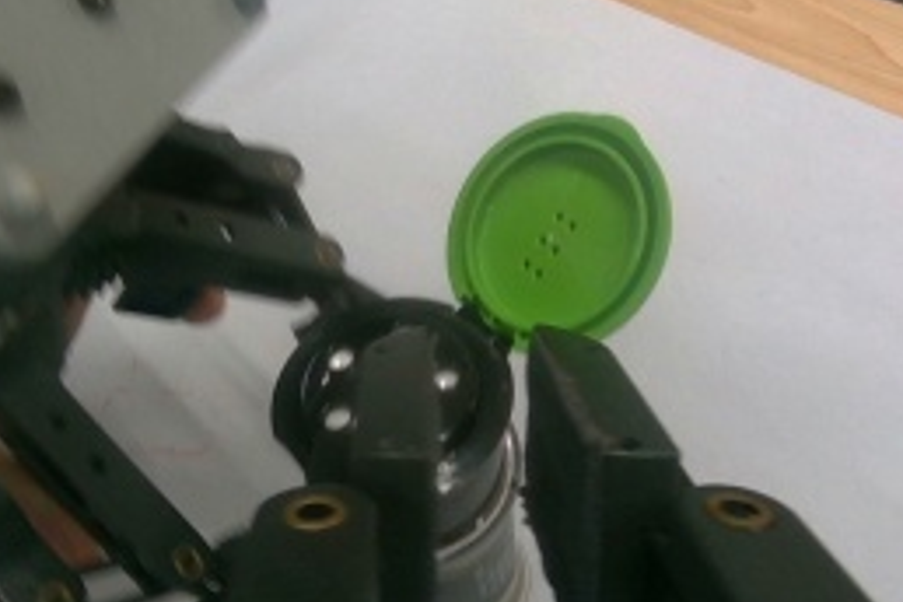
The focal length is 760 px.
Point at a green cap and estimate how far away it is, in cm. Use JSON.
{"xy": [558, 225], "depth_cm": 13.0}
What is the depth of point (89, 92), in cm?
9.8
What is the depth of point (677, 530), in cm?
7.1
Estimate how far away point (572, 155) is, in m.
0.129
